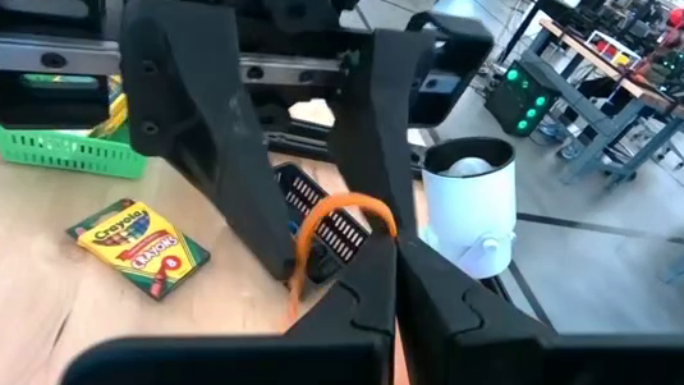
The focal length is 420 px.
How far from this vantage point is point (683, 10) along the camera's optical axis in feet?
9.28

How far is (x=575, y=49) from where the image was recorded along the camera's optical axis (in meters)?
3.17

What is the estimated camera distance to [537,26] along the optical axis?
372.1cm

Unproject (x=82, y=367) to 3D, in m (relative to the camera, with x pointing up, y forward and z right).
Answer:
(-0.015, 0.036, -0.022)

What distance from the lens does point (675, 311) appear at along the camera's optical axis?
2.44 meters

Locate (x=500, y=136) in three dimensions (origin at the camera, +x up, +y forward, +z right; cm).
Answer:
(46.6, 336.6, 131.1)

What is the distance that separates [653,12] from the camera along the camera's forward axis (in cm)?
323.4

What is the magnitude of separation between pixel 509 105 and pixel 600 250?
1424mm

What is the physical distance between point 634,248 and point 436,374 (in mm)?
3448

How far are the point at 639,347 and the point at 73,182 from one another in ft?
1.69

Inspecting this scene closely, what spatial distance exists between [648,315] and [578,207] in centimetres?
88.2

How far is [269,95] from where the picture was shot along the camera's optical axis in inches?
6.67

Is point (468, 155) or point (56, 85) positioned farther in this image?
point (468, 155)

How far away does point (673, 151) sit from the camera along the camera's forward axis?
14.657 feet

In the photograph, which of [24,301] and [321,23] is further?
[24,301]

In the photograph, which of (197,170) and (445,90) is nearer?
(197,170)

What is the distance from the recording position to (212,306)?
407 mm
